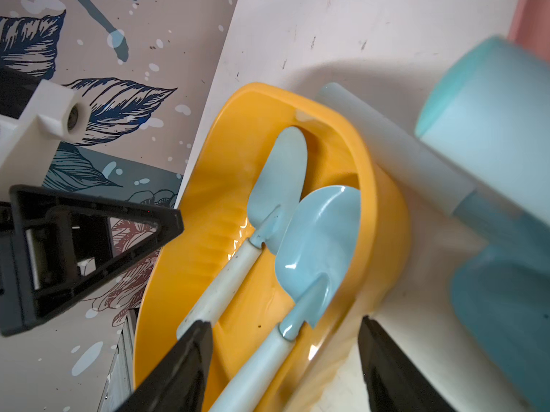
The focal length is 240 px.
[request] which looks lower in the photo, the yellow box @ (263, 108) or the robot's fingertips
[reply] The robot's fingertips are lower in the photo.
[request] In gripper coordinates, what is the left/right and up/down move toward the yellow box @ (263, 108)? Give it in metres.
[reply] The gripper should go 0.016 metres left and 0.058 metres up.
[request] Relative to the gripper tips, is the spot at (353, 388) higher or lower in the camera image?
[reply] In the camera image, the spot at (353, 388) appears lower than the gripper tips.
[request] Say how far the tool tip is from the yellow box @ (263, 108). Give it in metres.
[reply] Something like 0.143 metres.
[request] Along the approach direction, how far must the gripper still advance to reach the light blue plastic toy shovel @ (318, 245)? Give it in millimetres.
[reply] 59 millimetres forward.
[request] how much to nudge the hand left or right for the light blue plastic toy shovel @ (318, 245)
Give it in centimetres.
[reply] About 2.1 centimetres right, I think.
